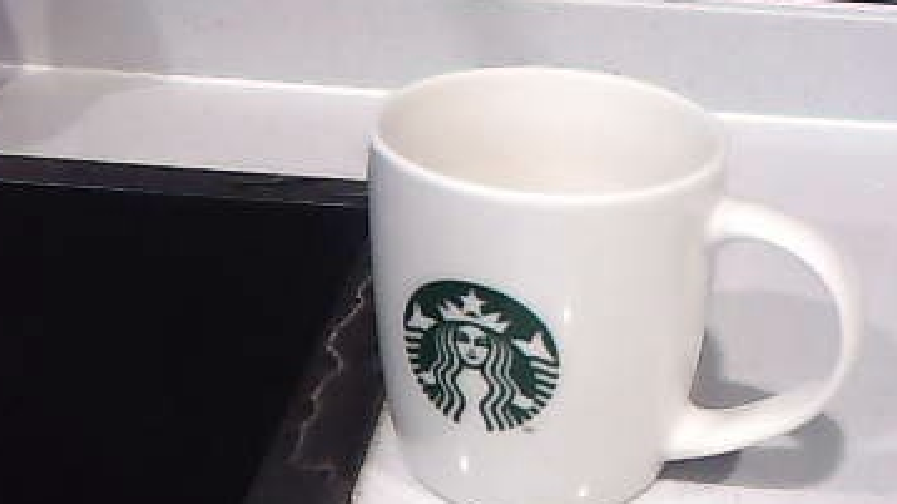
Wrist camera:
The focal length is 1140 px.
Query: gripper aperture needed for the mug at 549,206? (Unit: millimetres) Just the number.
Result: 110
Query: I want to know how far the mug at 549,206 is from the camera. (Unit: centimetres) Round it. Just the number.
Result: 24
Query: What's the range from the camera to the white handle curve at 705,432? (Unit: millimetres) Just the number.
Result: 288
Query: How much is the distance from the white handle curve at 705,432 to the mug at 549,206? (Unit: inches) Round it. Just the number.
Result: 3
